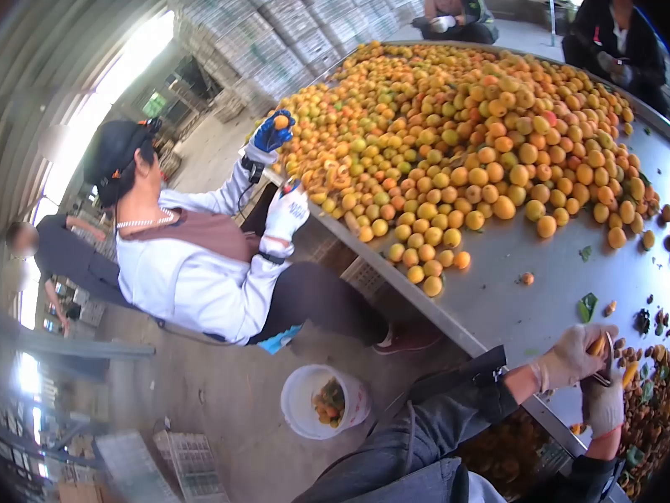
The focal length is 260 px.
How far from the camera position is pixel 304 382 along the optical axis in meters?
0.800

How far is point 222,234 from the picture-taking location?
0.643m

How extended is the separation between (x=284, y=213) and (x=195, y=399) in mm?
1467

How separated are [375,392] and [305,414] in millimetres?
302

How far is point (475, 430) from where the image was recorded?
10.04 inches

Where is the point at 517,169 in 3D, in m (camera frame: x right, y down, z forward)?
(0.410, -0.186, 0.451)

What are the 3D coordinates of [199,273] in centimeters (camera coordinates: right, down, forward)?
(-28.9, 4.6, 49.3)

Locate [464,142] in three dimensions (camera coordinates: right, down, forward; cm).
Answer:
(34.4, -28.8, 57.4)

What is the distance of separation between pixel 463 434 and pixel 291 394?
655 mm

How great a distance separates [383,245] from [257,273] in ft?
0.994

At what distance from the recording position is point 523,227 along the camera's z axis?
1.453ft

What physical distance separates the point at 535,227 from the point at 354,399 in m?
0.672

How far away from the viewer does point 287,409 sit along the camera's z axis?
742mm

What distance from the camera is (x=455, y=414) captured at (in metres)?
0.265

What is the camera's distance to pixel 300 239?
1167 mm

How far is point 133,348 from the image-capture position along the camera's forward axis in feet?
5.446

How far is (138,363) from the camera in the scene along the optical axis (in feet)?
5.334
